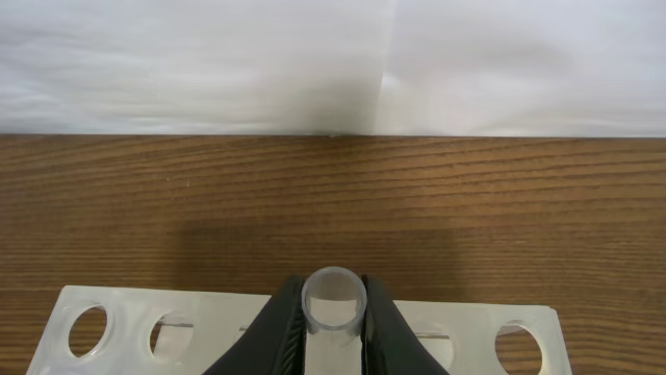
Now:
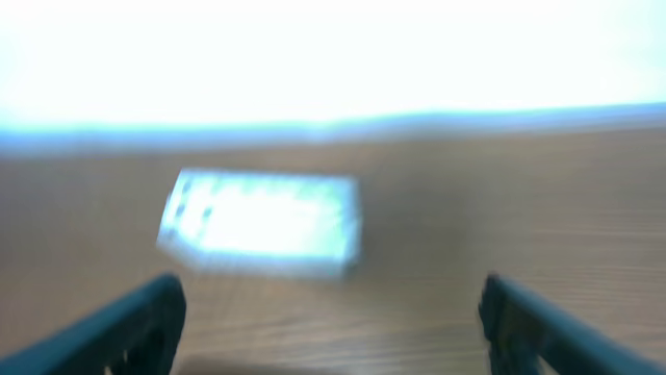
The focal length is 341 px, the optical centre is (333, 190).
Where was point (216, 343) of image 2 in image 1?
out of view
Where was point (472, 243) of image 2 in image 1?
out of view
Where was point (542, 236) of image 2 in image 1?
out of view
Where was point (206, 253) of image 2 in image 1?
out of view
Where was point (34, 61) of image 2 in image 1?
out of view
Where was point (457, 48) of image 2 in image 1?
out of view
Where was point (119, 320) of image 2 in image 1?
on the gripper
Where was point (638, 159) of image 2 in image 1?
out of view
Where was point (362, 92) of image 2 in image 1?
[457, 106]
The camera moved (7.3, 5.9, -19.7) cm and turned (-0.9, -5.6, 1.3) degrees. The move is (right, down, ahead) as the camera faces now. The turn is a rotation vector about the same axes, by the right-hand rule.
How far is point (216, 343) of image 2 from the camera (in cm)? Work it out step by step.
Same point in image 1: out of view, so can't triangulate
Depth by eye ≈ 33.9 cm
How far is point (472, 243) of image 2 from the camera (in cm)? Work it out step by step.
Same point in image 1: out of view, so can't triangulate
Depth by eye ≈ 35.4 cm
